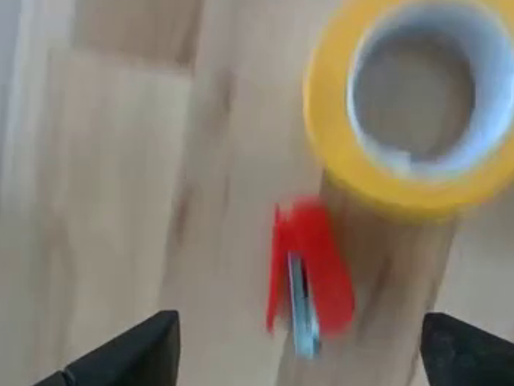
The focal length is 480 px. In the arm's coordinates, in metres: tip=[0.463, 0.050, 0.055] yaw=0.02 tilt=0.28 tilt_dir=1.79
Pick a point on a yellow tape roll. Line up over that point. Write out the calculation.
Yellow tape roll: at (433, 96)
Where the gripper would land: (301, 316)
Gap right in the picture ≈ 0.038 m
Gap up in the picture ≈ 0.065 m
Picture right, in the arm's axes = (cos(yaw), sin(yaw)) = (cos(0.02), sin(0.02)) = (1.000, 0.020)
Picture up, in the arm's axes = (-sin(yaw), cos(yaw)) = (-0.020, 1.000)
Move = gap right * picture right + gap up * picture up = 0.038 * (1.000, 0.020) + 0.065 * (-0.020, 1.000) = (0.037, 0.066) m
Goal = tip + move = (0.463, 0.050) + (0.037, 0.066) = (0.500, 0.116) m
Distance to move = sqrt(0.037^2 + 0.066^2) = 0.076 m
Already lined up (within 0.02 m)? 0.076 >= 0.02, so no
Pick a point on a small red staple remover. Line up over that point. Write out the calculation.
Small red staple remover: at (309, 278)
Where the gripper would land: (301, 316)
Gap right in the picture ≈ 0.002 m
Gap up in the picture ≈ 0.012 m
Picture right, in the arm's axes = (cos(yaw), sin(yaw)) = (cos(0.02), sin(0.02)) = (1.000, 0.020)
Picture up, in the arm's axes = (-sin(yaw), cos(yaw)) = (-0.020, 1.000)
Move = gap right * picture right + gap up * picture up = 0.002 * (1.000, 0.020) + 0.012 * (-0.020, 1.000) = (0.002, 0.012) m
Goal = tip + move = (0.463, 0.050) + (0.002, 0.012) = (0.465, 0.062) m
Distance to move = sqrt(0.002^2 + 0.012^2) = 0.012 m
Already lined up (within 0.02 m)? 0.012 < 0.02, so yes
